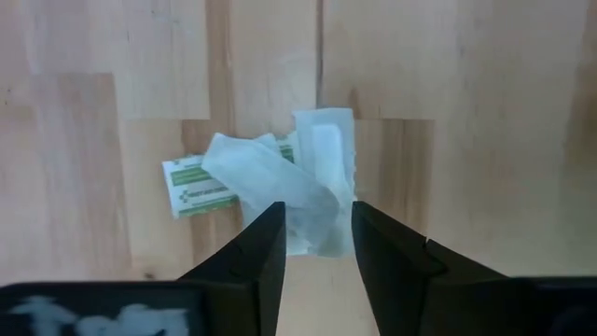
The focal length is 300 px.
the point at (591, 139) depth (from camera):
10 cm
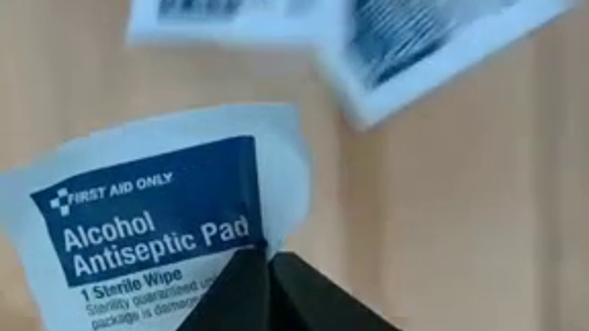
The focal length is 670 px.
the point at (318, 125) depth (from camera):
16 cm
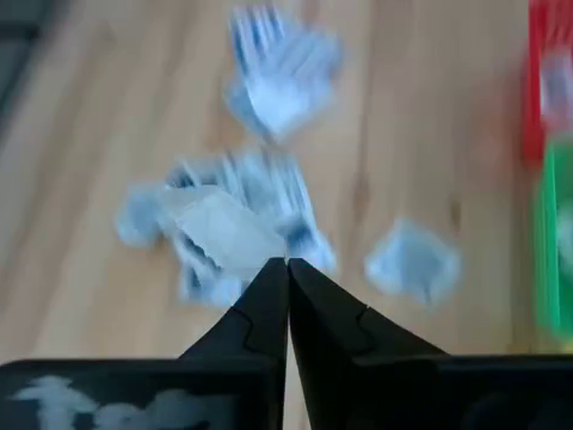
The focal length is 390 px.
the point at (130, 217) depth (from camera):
32 cm
